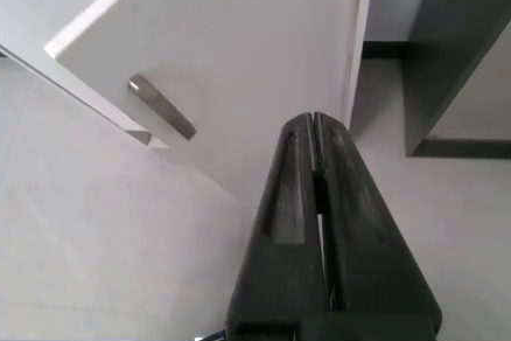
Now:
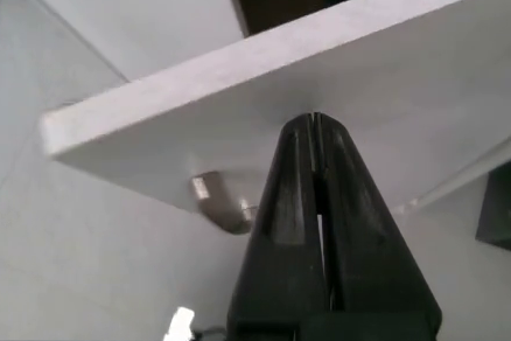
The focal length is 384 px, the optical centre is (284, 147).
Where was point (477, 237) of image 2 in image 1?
[407, 153]
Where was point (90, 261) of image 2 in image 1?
[85, 275]
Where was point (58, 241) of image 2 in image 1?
[51, 267]
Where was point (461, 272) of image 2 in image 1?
[401, 186]
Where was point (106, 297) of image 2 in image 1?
[107, 301]
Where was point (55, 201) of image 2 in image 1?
[39, 233]
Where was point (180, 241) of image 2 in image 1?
[160, 233]
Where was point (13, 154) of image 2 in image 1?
out of view
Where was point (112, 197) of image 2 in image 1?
[90, 214]
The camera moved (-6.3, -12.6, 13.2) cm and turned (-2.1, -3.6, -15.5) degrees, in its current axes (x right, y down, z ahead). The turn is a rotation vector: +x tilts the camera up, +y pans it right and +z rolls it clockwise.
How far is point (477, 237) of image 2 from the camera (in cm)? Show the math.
In image 1: (407, 153)
Lens distortion: small
Corrected for the turn = (407, 153) rotated by (2.1, 3.6, 15.5) degrees = (429, 176)
Parallax in y = 176 - 237 = -61 px
Pixels from centre = 176 - 147 = 29 px
Depth = (focal length · move down - pixels from centre · move ahead) / parallax = (384 · (-12.6) - 29 · 13.2) / (-61) = (-4838.4 - 382.8) / (-61) = -5221.2 / (-61) = 85.6 cm
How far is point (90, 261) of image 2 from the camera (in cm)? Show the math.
In image 1: (85, 275)
Lens distortion: small
Corrected for the turn = (85, 275) rotated by (2.1, 3.6, 15.5) degrees = (92, 204)
Parallax in y = 204 - 261 = -57 px
Pixels from centre = 204 - 147 = 57 px
Depth = (focal length · move down - pixels from centre · move ahead) / parallax = (384 · (-12.6) - 57 · 13.2) / (-57) = (-4838.4 - 752.4) / (-57) = -5590.8 / (-57) = 98.1 cm
